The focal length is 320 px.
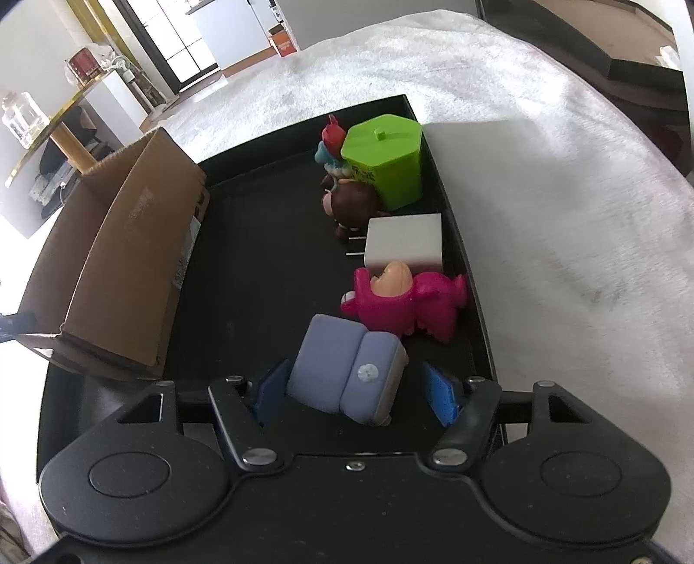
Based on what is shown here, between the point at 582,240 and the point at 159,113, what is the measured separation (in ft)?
11.104

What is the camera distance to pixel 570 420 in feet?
0.217

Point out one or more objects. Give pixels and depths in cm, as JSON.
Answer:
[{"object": "black tray", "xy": [260, 242], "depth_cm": 24.0}, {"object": "blue-grey toy sofa", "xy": [347, 369], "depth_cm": 13.1}]

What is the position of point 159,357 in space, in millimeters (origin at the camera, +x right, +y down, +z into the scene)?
(-146, 54, 203)

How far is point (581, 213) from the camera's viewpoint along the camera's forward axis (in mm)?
169

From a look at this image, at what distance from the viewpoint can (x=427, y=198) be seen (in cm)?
21.4

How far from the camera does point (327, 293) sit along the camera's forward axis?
19.9cm

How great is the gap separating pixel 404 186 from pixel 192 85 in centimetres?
342.2

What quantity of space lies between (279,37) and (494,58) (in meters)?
1.930

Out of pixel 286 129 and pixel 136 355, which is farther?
pixel 286 129

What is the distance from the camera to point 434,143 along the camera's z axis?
24.7cm

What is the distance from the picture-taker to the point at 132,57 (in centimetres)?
194.5

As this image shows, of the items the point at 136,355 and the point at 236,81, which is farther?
the point at 236,81

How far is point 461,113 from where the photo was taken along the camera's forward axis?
0.260 meters

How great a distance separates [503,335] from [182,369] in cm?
21.0

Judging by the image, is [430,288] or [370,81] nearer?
[430,288]

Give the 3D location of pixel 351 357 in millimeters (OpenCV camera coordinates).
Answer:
(-2, 31, 133)

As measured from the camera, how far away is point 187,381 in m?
0.195
